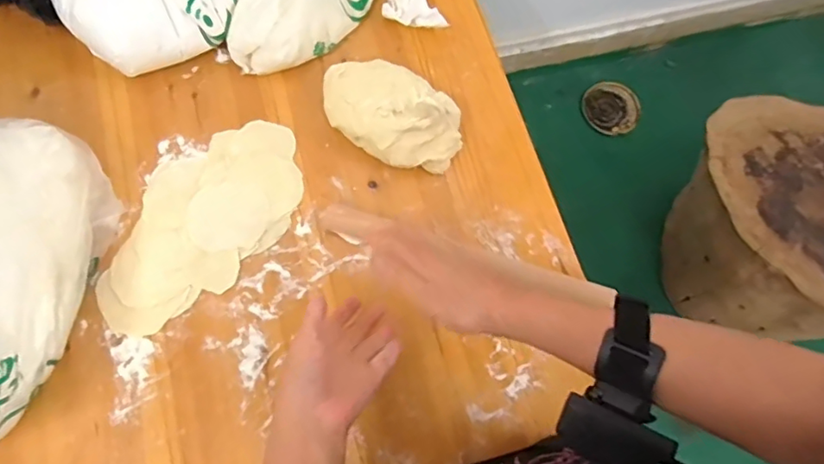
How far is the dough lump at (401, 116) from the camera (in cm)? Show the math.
Opposite edges: (326, 72), (459, 151)
Actual size ≈ 16.5 cm
Size in the image = sqrt((459 - 326)^2 + (151 - 72)^2) = 155 px
Focal length ≈ 560 px
Depth = focal length * actual size / size in the image = 560 * 16.5 / 155 = 59.6 cm
